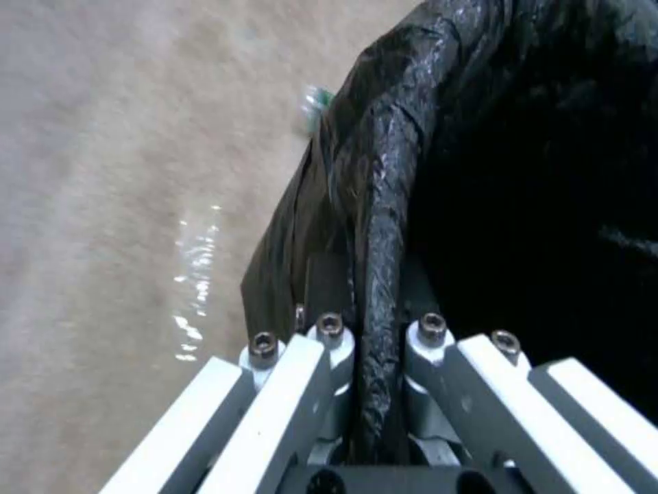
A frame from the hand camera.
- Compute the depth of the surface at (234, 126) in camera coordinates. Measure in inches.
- about 21 in
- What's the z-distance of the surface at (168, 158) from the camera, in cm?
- about 47 cm
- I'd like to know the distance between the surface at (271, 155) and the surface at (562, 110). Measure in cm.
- about 43 cm
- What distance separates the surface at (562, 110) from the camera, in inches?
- about 7 in
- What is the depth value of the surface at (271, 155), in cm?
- about 54 cm
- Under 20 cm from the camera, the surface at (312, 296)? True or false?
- true
